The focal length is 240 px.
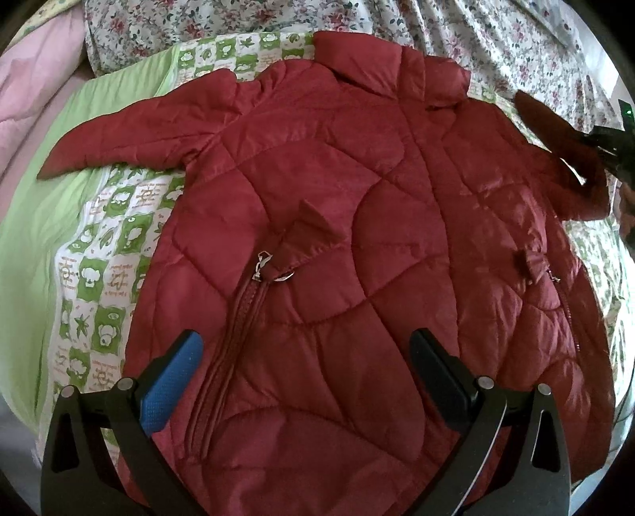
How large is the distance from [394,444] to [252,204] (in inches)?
8.06

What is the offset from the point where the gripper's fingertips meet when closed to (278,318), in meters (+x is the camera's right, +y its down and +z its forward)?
(-0.017, 0.002, 0.019)

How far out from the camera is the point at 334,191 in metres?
0.183

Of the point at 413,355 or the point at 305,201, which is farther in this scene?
the point at 305,201

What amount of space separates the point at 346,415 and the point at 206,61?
1.756 ft

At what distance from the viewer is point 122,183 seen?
0.223 metres

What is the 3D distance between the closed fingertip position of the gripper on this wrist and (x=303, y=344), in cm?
2.2

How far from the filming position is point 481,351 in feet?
0.478

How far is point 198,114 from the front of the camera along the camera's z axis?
0.221 meters

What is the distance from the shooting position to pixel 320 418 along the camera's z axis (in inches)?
5.05

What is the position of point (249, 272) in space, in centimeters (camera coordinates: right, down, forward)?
(-3.8, 0.8, 16.2)

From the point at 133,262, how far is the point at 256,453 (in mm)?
189

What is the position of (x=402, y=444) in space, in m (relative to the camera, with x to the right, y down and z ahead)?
(0.066, 0.126, 0.123)

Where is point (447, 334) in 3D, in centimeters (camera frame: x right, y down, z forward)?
(10.3, 5.4, 15.1)

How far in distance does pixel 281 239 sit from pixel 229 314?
0.062m

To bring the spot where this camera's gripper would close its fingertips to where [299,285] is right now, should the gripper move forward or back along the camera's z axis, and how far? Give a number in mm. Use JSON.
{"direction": "forward", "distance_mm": 26}

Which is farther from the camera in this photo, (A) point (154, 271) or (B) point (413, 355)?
(A) point (154, 271)

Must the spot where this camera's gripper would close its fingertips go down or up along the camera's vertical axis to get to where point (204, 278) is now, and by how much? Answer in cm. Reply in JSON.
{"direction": "up", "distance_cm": 2.2}

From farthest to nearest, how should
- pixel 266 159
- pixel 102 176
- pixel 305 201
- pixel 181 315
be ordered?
1. pixel 102 176
2. pixel 266 159
3. pixel 305 201
4. pixel 181 315

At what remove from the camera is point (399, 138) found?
0.757 ft

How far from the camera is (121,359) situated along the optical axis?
154 millimetres

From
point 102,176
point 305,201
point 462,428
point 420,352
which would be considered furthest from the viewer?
point 102,176

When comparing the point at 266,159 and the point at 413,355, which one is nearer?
the point at 413,355

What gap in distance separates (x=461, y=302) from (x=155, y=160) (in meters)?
0.326

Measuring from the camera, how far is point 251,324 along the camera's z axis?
149mm

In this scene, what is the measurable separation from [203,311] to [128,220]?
0.151m

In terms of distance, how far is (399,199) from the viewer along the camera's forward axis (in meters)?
0.188
